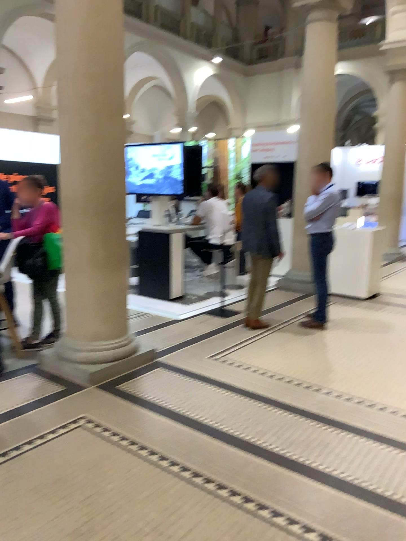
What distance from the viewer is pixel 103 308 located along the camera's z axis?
12.1ft

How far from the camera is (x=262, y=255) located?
15.6 feet

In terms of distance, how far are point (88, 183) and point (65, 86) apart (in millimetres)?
720

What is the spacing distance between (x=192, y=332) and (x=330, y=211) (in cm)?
198

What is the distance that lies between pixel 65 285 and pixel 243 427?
1.84 metres

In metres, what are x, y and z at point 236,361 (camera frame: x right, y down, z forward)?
(0.30, 0.83, 4.06)

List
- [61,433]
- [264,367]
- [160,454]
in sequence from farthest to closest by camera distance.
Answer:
[264,367], [61,433], [160,454]

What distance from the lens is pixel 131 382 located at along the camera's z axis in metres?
3.56

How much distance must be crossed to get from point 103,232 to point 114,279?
15.9 inches

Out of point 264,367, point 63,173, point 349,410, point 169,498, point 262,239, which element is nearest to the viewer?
point 169,498

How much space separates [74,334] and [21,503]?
159cm

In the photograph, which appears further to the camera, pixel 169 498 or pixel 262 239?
pixel 262 239

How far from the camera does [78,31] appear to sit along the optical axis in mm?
3291

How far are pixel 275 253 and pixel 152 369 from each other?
1.84 m

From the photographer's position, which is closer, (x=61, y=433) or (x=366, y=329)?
(x=61, y=433)

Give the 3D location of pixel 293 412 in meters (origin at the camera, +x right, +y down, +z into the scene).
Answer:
(0.63, 0.99, 3.13)

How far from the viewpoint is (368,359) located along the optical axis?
414 cm

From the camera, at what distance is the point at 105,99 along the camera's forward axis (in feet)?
11.2

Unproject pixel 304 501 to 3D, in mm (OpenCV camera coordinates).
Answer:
(500, 1153, 2240)

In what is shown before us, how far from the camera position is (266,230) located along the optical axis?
15.5 ft

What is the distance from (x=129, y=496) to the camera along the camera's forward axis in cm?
225

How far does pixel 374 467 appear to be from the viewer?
8.34 feet
